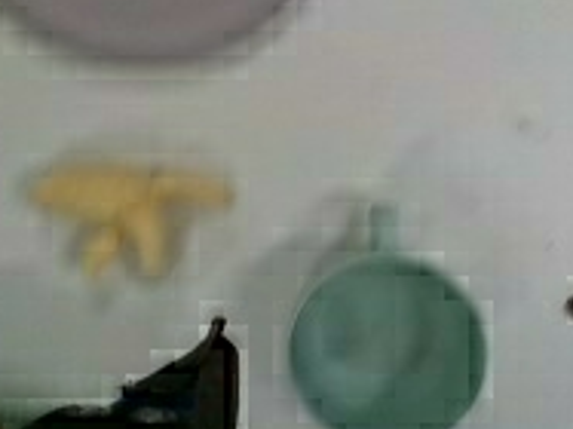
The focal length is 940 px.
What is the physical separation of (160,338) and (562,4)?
0.334 meters

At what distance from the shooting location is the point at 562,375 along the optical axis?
1.981 ft

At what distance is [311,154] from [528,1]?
172 millimetres

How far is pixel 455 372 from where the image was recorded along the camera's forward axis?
0.592 m

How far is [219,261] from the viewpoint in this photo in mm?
605

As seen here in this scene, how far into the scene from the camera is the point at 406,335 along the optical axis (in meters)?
0.601

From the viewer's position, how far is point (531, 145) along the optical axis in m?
0.604

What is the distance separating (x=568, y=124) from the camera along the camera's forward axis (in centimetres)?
60.4

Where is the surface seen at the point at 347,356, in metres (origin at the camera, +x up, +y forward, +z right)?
(-0.090, 0.603, 0.039)

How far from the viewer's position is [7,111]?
0.593 meters

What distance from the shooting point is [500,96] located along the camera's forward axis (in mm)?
608

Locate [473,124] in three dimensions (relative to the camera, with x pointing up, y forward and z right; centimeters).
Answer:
(5.8, 60.9, 12.0)

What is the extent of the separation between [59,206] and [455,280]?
0.839 ft

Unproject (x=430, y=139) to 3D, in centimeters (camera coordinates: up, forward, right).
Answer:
(4.9, 60.9, 9.3)

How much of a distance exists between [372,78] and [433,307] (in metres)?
0.152

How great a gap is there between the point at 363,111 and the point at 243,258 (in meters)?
0.122

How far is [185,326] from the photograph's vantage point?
0.603 metres

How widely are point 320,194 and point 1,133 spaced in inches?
8.09
